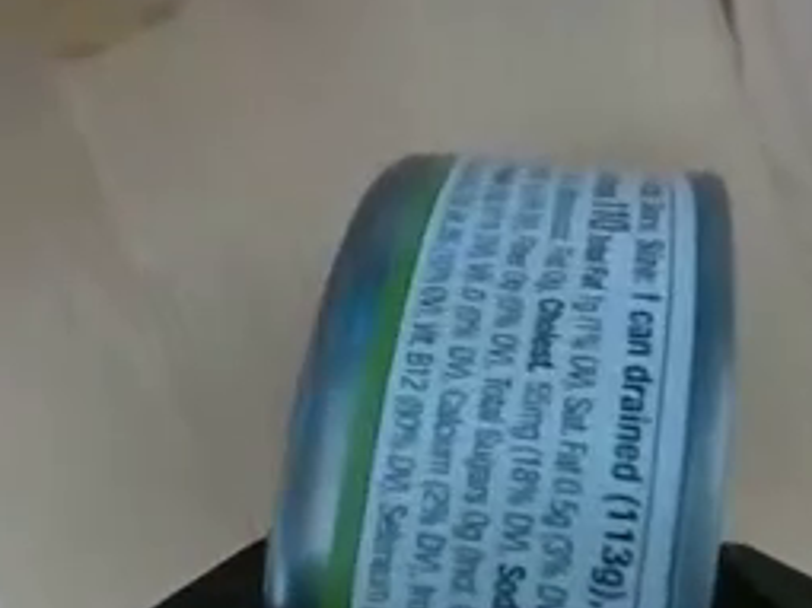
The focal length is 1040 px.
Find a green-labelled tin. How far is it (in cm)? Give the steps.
Pixel: (501, 545)
Opposite edges: (280, 514), (711, 583)
Span in the image = √((711 − 280)² + (583 − 514)²) = 436 px
Actual span ≈ 3.7 cm
Distance = focal length × actual span ÷ span in the image = 1040 × 3.7 ÷ 436 = 8.8 cm
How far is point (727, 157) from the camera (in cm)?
14.3
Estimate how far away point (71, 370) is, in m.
0.16
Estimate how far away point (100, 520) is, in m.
0.16
